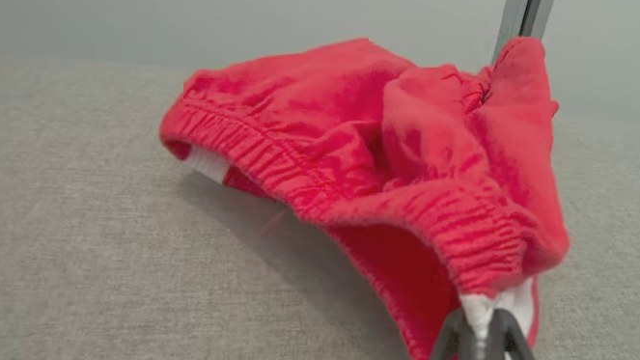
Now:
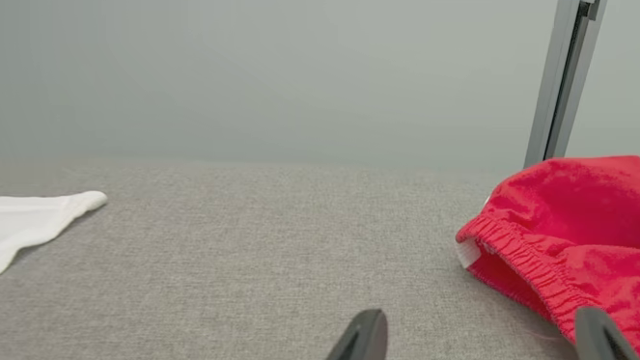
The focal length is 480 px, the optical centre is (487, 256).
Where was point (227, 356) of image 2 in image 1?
[135, 279]
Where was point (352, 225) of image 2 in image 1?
hidden
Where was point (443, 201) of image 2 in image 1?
hidden
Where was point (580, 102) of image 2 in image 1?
[547, 30]
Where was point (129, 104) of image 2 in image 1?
out of view
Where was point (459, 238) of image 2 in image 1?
moved
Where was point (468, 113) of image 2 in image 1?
[426, 33]
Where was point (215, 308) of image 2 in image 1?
[122, 223]
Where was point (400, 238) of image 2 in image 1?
hidden
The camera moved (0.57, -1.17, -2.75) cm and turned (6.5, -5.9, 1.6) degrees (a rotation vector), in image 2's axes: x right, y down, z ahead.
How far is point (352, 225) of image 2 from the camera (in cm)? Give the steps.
Match in image 1: hidden, so can't triangulate
Estimated depth ≈ 30.1 cm
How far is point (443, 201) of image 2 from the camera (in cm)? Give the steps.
Match in image 1: hidden, so can't triangulate
Estimated depth ≈ 34.8 cm
